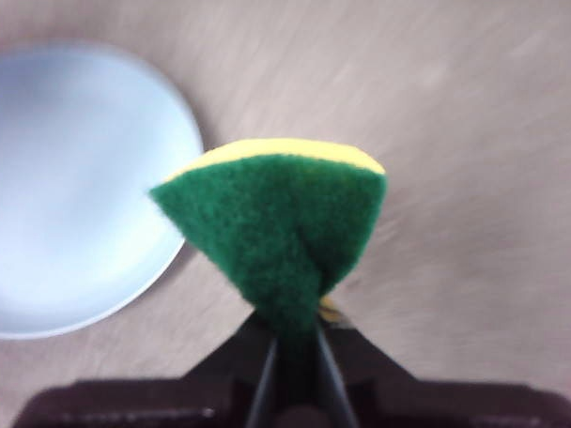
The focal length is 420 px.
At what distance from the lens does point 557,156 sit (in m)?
0.32

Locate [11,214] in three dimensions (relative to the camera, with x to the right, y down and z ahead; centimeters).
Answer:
(-17.8, 0.0, 28.1)

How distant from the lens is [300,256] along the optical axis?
0.10m

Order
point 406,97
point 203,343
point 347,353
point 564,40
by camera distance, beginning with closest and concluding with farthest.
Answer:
point 347,353 < point 203,343 < point 406,97 < point 564,40

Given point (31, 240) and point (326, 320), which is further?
point (31, 240)

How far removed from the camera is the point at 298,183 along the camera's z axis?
0.303 ft

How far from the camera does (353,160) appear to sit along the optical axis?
97mm

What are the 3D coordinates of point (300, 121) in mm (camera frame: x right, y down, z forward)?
(11, -69, 317)

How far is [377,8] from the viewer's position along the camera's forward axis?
353mm

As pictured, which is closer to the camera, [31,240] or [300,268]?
[300,268]

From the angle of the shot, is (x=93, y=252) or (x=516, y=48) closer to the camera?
(x=93, y=252)

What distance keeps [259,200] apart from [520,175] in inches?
11.14

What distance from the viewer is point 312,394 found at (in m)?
0.10

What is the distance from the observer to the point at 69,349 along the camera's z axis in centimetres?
26.6

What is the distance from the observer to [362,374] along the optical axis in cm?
8.1

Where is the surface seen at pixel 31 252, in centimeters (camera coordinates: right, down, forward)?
(-16.1, 2.5, 27.4)

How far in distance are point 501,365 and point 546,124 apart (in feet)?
0.61

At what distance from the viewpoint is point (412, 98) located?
0.33 meters

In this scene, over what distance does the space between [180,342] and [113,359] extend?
4.1cm

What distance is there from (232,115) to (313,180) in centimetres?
23.8

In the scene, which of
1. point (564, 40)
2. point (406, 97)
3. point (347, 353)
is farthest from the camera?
point (564, 40)

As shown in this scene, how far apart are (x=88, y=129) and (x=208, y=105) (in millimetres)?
85

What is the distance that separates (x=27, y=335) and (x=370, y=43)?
0.31 metres
